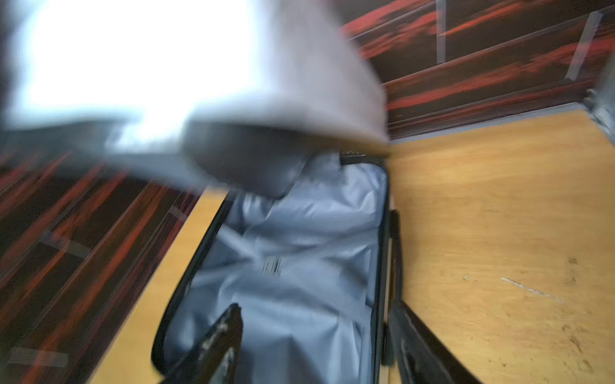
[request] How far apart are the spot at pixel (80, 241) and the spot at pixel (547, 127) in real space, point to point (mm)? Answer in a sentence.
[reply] Measured point to point, the spot at pixel (80, 241) and the spot at pixel (547, 127) are 1163 mm apart.
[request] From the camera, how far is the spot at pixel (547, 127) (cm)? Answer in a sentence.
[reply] Measured from the camera, the spot at pixel (547, 127) is 43.1 cm away.
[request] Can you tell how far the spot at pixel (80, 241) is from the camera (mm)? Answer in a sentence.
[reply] From where the picture was taken, the spot at pixel (80, 241) is about 605 mm away.
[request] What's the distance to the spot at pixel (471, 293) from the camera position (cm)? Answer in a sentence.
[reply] The spot at pixel (471, 293) has a depth from the camera of 33.1 cm.
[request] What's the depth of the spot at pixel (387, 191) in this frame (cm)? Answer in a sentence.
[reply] Seen from the camera, the spot at pixel (387, 191) lies at a depth of 39.4 cm.
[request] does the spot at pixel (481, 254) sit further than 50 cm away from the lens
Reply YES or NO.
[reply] NO
